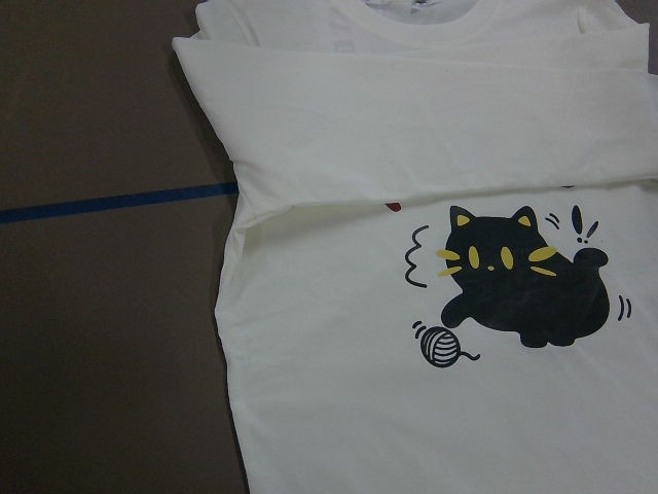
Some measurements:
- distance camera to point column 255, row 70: 41 cm
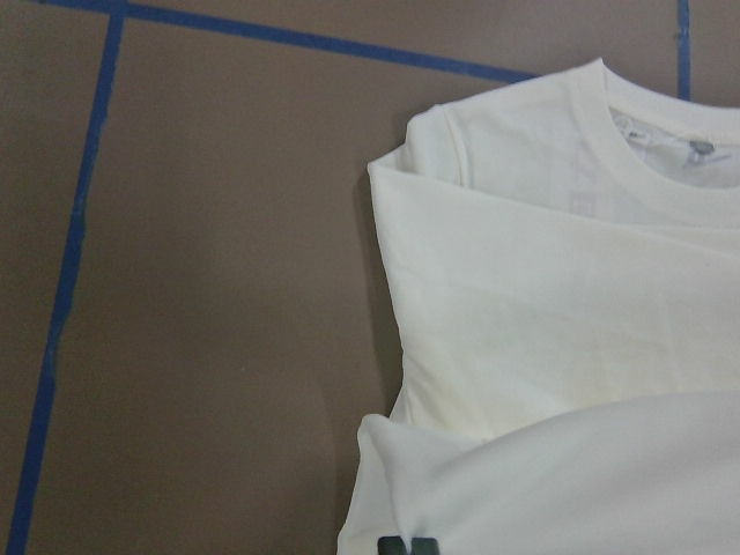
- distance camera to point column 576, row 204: 36 cm
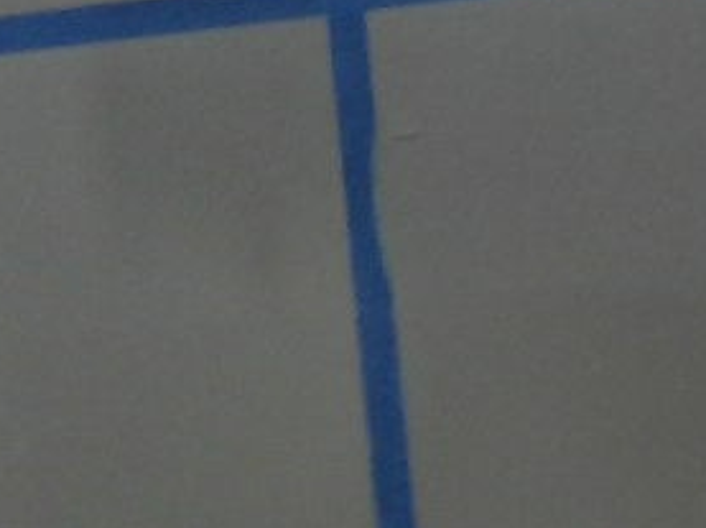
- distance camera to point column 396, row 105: 29 cm
